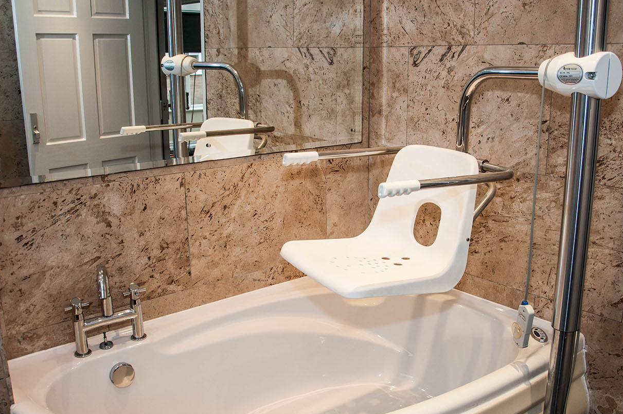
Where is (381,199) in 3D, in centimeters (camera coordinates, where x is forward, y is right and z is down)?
(206, 25, -3)

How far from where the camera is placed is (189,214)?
1836 mm

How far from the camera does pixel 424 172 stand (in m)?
1.86

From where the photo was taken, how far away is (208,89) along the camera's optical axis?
1.86 metres

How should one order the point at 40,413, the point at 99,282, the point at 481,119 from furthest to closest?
the point at 481,119 > the point at 99,282 > the point at 40,413

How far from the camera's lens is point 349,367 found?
2.03m

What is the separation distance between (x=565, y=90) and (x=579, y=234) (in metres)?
0.32

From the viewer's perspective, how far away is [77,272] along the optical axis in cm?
164

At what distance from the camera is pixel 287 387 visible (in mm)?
1966

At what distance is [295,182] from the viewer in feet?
6.89

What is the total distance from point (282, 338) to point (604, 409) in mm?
1010

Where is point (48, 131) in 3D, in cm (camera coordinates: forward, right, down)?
(155, -68, -19)

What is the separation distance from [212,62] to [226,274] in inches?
27.0

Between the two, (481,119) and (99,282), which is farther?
(481,119)

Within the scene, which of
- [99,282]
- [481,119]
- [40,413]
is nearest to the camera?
[40,413]

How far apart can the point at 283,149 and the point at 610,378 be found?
49.6 inches

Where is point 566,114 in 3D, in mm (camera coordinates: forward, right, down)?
(1682, 736, -267)

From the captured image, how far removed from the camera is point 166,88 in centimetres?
174

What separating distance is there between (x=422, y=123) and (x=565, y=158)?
1.77 ft

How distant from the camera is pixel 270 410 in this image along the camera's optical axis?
1.91 metres

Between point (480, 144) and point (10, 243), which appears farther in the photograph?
point (480, 144)

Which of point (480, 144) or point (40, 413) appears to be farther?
point (480, 144)

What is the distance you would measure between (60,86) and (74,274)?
504 mm
